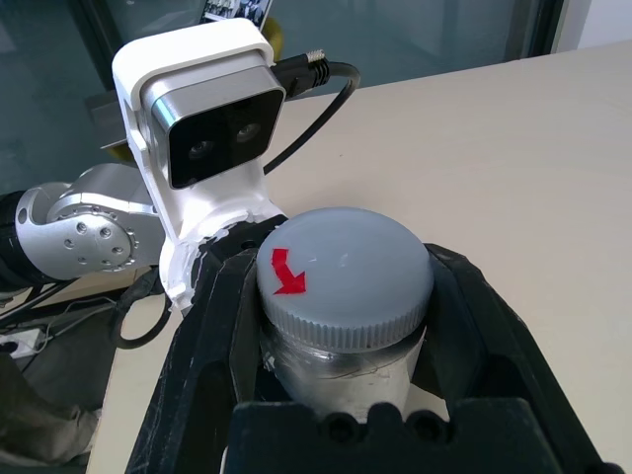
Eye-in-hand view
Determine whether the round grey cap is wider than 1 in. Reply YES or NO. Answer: YES.
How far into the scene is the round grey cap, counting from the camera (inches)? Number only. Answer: 4.4
